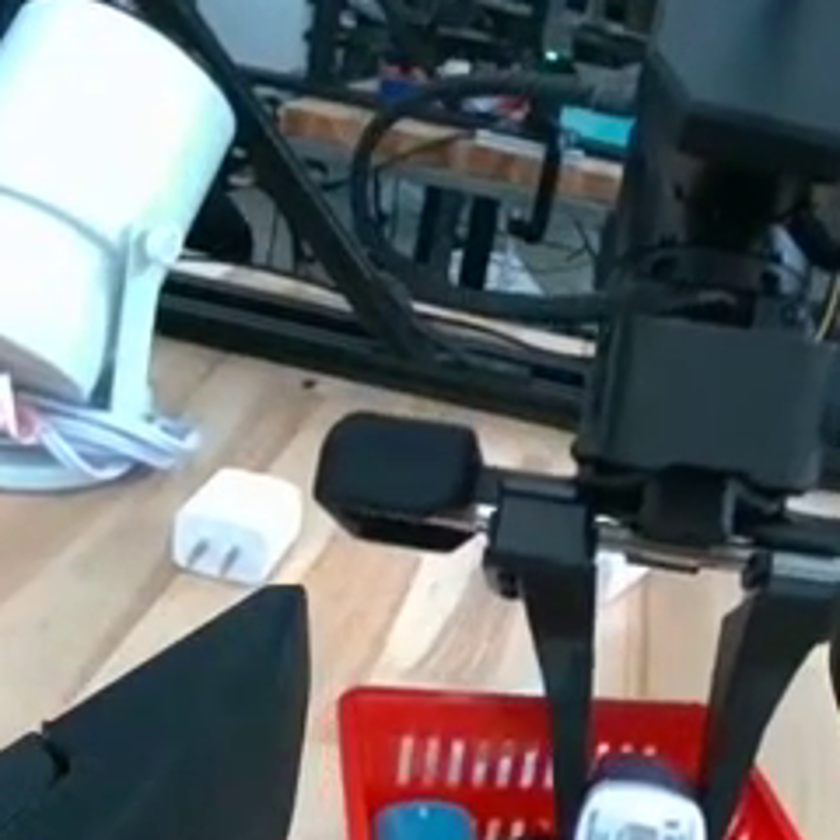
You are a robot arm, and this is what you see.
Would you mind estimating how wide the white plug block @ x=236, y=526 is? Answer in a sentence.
A gripper closing on the white plug block @ x=236, y=526 needs an opening of about 4.7 cm.

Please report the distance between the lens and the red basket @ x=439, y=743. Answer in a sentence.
From where the picture was taken, the red basket @ x=439, y=743 is about 31.7 cm away.

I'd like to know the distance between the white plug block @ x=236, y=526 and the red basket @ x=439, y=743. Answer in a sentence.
The distance of the white plug block @ x=236, y=526 from the red basket @ x=439, y=743 is about 16.2 cm.

